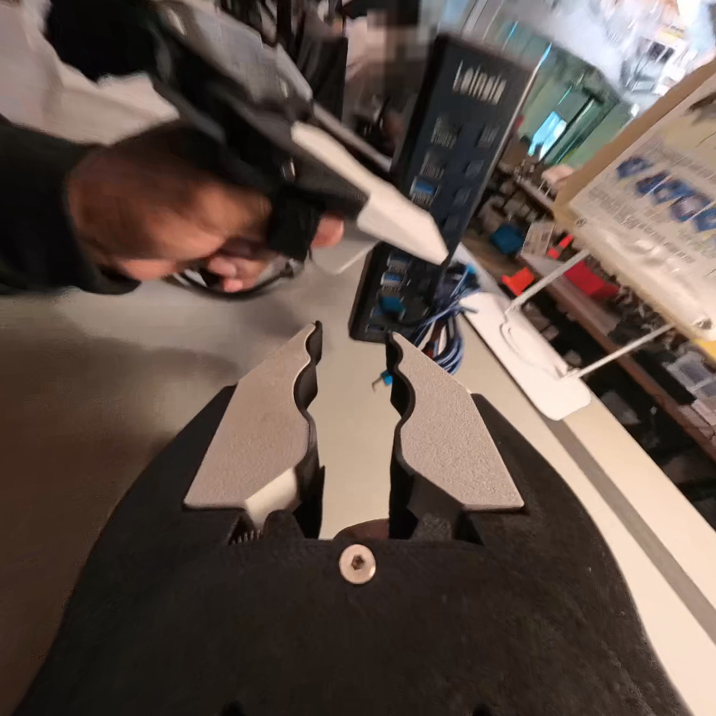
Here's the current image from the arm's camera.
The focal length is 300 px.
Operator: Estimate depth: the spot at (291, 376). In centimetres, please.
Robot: Roughly 10.1 cm from the viewpoint.
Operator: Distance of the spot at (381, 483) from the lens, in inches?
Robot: The depth is 8.6 in.
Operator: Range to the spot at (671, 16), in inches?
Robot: The depth is 160.2 in.
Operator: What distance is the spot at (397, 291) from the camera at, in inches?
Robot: The depth is 7.6 in.
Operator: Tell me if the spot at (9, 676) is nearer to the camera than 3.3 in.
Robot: No
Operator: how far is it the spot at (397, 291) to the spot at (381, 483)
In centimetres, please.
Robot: Roughly 13.7 cm.
